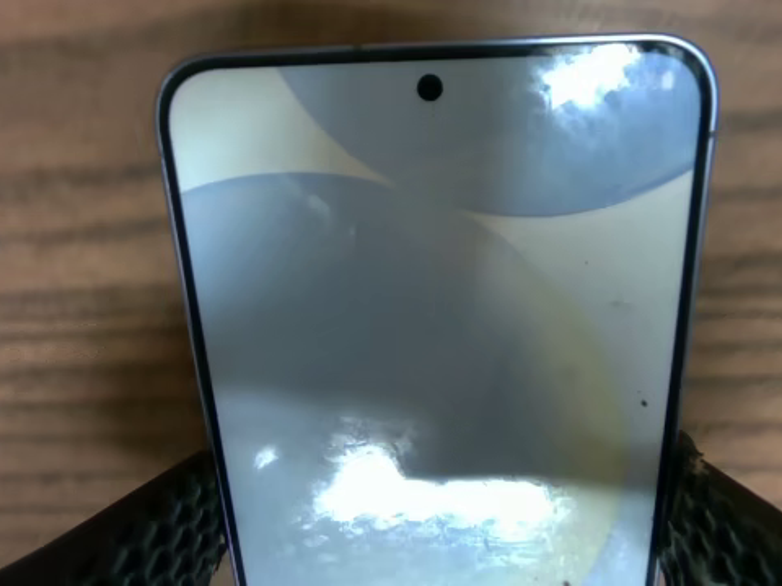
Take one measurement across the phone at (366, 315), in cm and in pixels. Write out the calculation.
True span ≈ 7.6 cm
Endpoints: (189, 320), (691, 308)
Span in the image = √((691 - 189)² + (320 - 308)²) = 502 px
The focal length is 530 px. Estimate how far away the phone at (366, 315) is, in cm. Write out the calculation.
Depth = focal length × true span / span in the image = 530 × 7.6 / 502 = 8.0 cm
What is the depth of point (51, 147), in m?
0.082
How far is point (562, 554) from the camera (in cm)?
9.1
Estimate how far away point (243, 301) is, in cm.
7.9
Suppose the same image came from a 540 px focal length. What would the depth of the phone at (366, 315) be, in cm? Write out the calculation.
Depth = focal length × true span / span in the image = 540 × 7.6 / 502 = 8.2 cm
